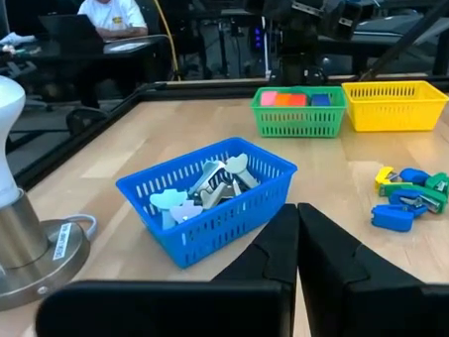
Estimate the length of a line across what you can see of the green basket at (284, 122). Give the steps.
Actual span ≈ 13.7 cm
Edges: (254, 112), (344, 112)
Span in the image = 344 − 254 = 90 px
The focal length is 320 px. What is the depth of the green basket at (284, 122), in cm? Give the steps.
Distance = focal length × actual span / span in the image = 320 × 13.7 / 90 = 48.7 cm
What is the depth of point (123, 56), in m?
1.970
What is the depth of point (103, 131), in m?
0.597
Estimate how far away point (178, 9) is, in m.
2.734
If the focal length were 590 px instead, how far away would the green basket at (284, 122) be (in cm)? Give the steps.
Distance = focal length × actual span / span in the image = 590 × 13.7 / 90 = 89.8 cm
